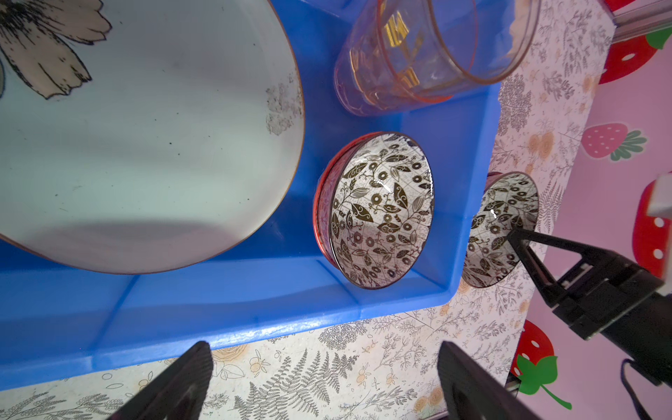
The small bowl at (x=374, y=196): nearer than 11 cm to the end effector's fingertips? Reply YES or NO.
NO
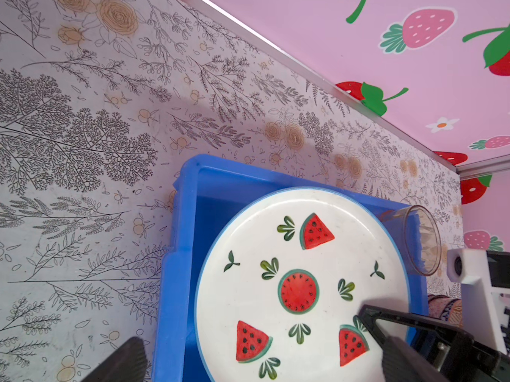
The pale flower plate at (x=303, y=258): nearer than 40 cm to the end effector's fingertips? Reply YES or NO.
YES
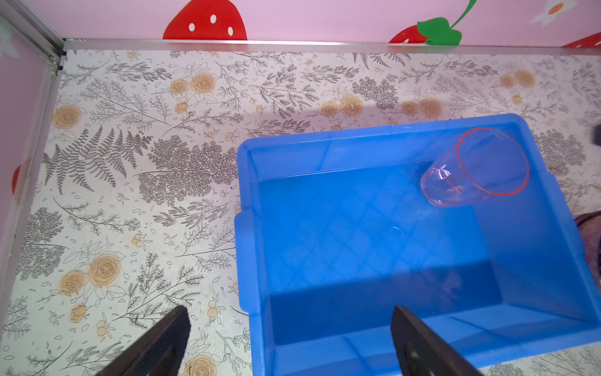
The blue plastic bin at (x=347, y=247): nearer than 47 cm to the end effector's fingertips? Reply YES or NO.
YES
